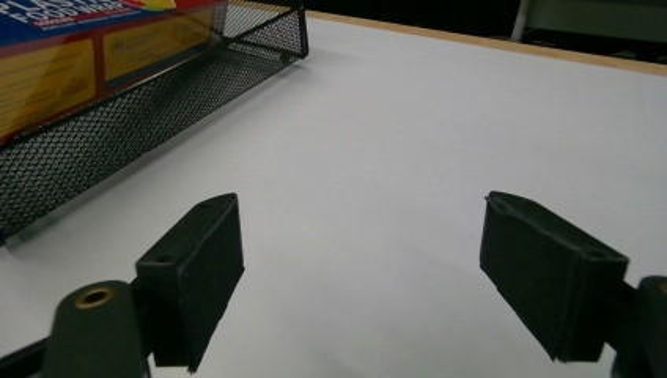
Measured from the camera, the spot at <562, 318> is 0.070 meters away.
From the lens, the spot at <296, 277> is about 0.185 meters away.
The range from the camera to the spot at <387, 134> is 0.271 meters.
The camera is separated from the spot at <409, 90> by 0.316 meters.
